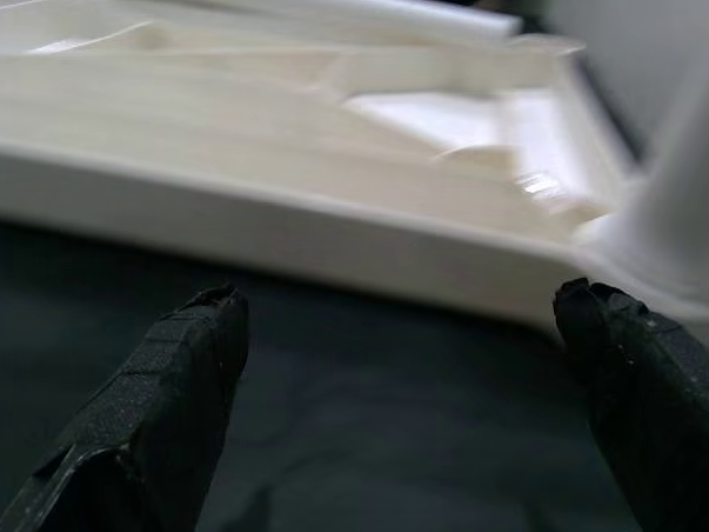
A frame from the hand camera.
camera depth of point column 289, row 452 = 14 centimeters
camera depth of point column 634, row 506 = 8 centimeters
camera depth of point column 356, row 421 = 15 centimeters
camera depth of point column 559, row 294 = 11 centimeters
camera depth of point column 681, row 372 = 7 centimeters
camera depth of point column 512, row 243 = 16 centimeters
